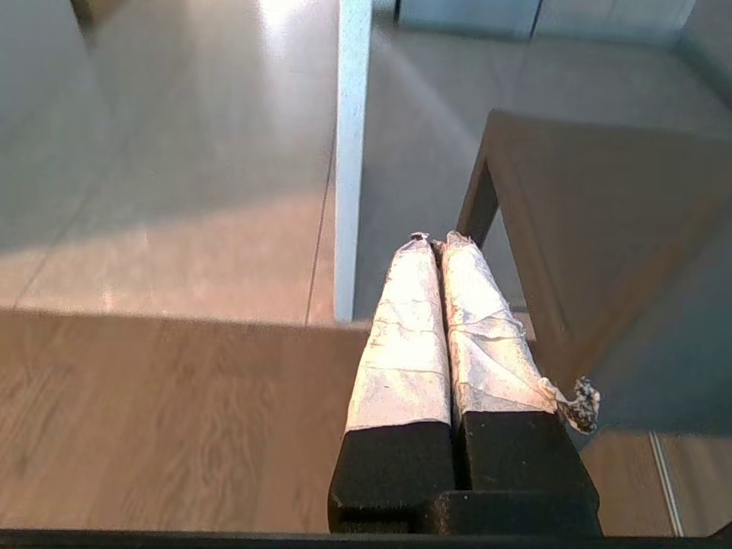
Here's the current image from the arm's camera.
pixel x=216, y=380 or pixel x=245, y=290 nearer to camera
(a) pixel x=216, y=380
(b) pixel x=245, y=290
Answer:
a
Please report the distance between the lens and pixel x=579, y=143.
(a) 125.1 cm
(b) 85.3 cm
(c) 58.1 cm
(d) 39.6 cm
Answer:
c
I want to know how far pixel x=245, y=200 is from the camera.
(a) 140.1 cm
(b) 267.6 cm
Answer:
a
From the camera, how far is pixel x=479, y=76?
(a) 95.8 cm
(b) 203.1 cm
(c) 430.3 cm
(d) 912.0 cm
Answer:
b
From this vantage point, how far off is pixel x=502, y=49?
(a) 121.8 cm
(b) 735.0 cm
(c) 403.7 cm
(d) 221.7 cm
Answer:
d
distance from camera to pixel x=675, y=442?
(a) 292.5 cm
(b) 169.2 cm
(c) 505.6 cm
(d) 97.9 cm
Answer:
d
